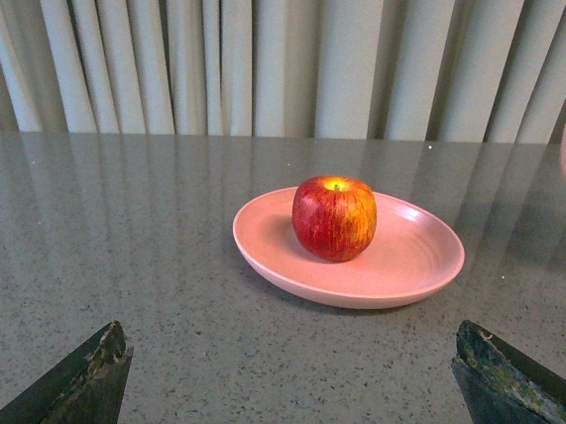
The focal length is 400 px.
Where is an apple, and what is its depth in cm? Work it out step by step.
Location: (335, 219)
Edges: (334, 176), (334, 262)
Apparent size = 262 - 176 = 86 px
Actual size ≈ 7.2 cm
Depth = focal length × actual size / apparent size = 400 × 7.2 / 86 = 33.5 cm
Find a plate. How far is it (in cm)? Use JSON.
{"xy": [412, 268], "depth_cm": 33.2}
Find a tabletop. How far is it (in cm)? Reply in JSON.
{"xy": [131, 249], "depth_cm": 36.4}
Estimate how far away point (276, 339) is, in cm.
26.5
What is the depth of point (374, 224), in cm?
32.5
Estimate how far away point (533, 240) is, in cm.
40.2
